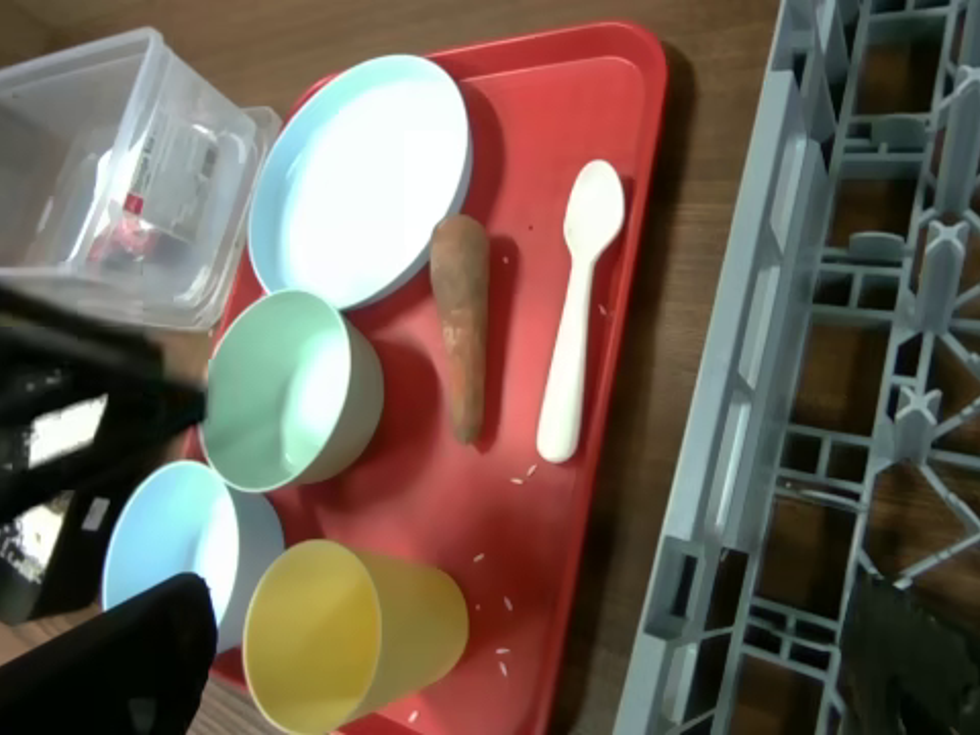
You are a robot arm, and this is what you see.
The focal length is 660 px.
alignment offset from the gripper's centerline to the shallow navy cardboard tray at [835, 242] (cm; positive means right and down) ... not in frame
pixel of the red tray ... [617, 123]
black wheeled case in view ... no
